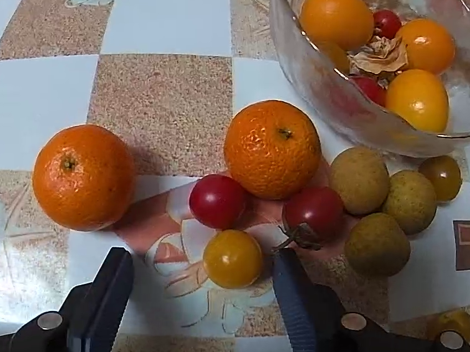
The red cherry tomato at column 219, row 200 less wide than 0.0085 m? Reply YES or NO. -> NO
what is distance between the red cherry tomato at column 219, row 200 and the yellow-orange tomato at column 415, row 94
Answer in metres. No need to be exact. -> 0.09 m
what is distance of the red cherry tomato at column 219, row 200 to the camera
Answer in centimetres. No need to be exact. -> 12 cm
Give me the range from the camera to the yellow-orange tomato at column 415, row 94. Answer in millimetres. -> 122 mm
